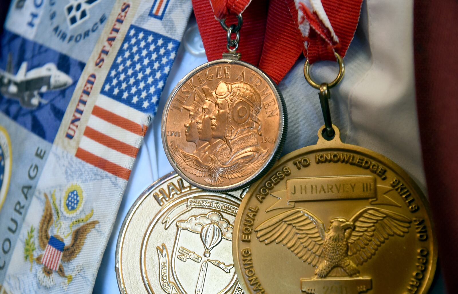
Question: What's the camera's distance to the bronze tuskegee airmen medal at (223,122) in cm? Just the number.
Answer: 17.0

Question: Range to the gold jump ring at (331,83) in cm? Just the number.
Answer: 16.8

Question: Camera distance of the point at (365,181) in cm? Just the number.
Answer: 16.2

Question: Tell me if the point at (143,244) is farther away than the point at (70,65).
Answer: Nope

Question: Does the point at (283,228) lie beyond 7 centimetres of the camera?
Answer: Yep

